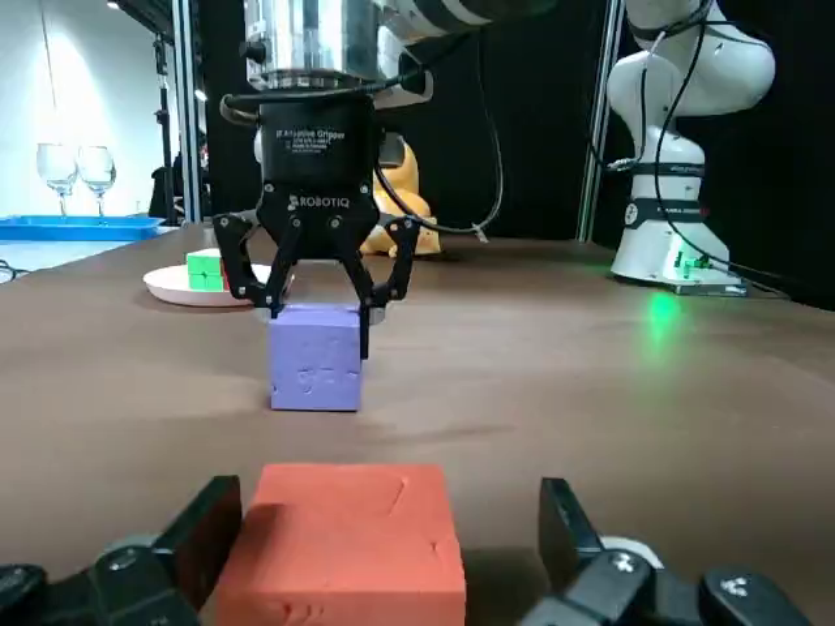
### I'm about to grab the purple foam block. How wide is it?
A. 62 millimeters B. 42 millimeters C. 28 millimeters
A. 62 millimeters

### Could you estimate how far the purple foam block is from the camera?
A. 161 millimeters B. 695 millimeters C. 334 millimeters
C. 334 millimeters

